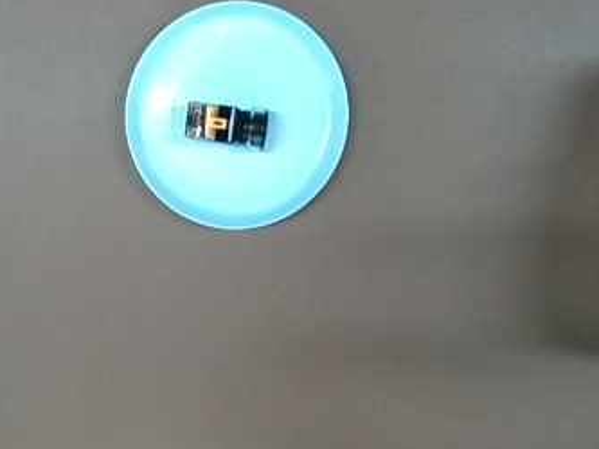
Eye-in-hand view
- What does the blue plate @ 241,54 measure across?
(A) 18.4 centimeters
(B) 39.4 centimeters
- (A)
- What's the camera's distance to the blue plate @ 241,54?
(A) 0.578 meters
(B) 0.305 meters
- (A)
